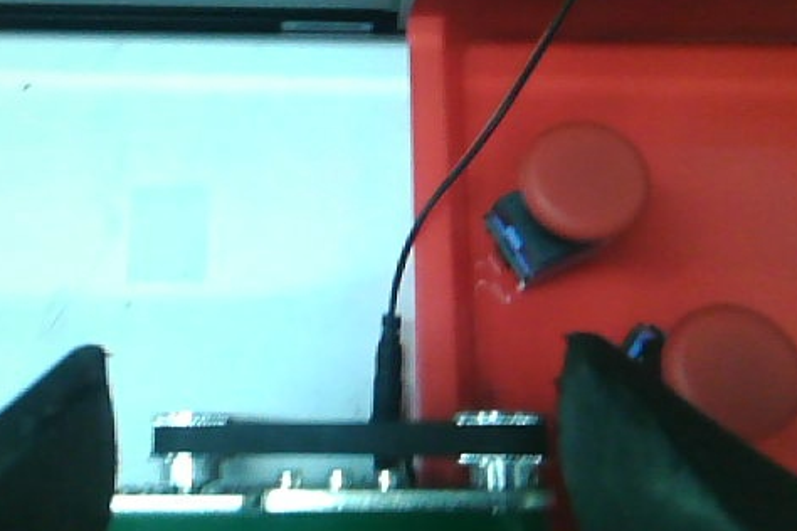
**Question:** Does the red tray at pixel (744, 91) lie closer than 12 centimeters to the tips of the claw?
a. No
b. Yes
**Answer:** a

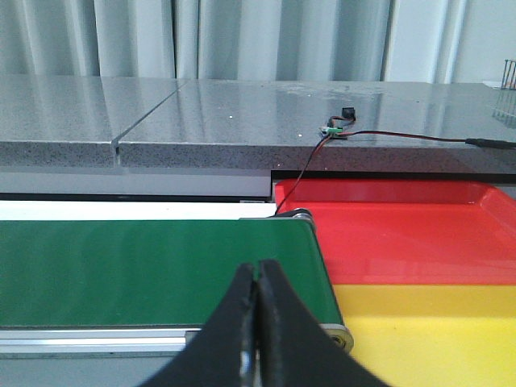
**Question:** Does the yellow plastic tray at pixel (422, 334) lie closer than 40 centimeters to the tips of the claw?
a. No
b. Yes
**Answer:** b

